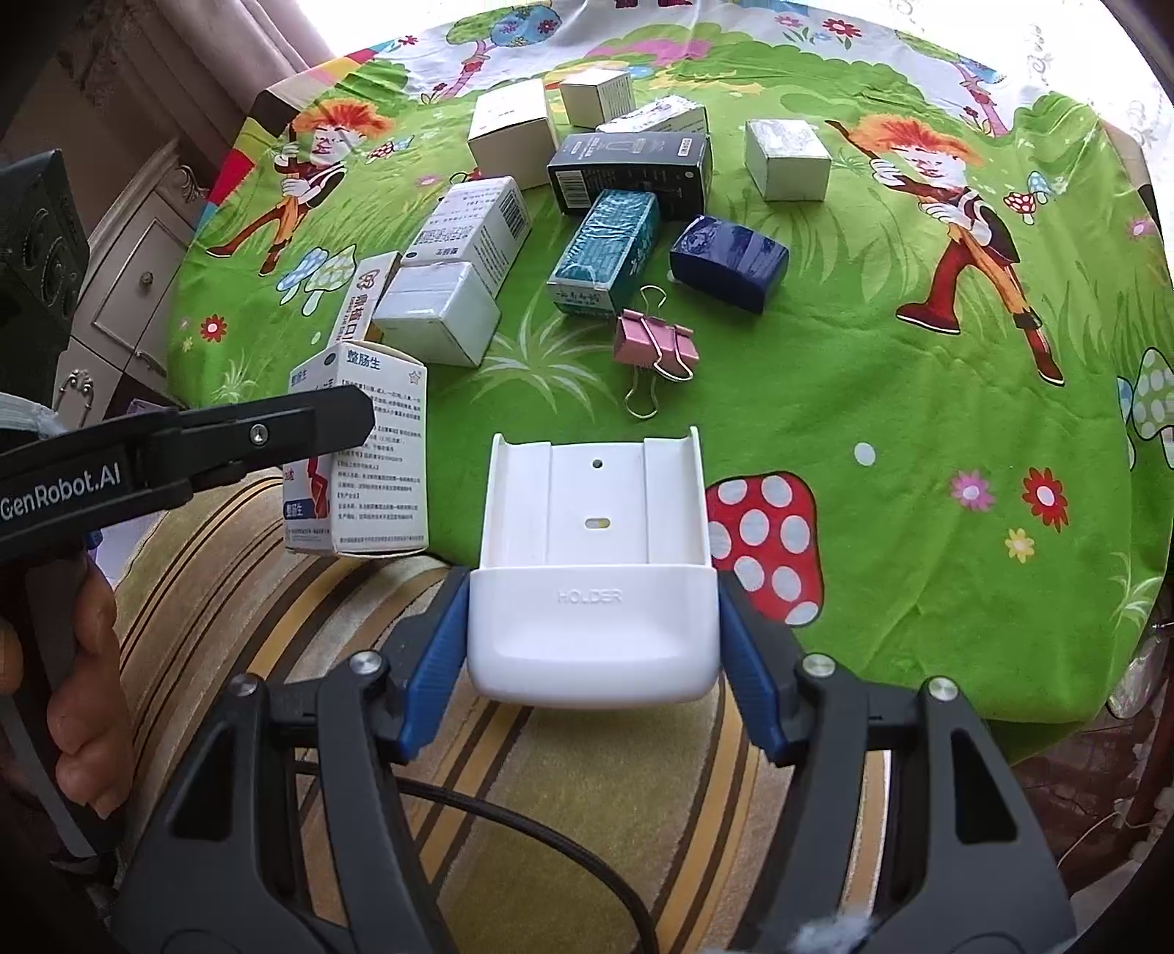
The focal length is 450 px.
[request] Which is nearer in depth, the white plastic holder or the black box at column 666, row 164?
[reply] the white plastic holder
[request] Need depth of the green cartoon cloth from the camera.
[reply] about 0.148 m
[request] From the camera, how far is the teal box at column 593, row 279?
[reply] about 0.184 m
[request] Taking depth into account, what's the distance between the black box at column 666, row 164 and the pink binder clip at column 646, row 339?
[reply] about 0.104 m
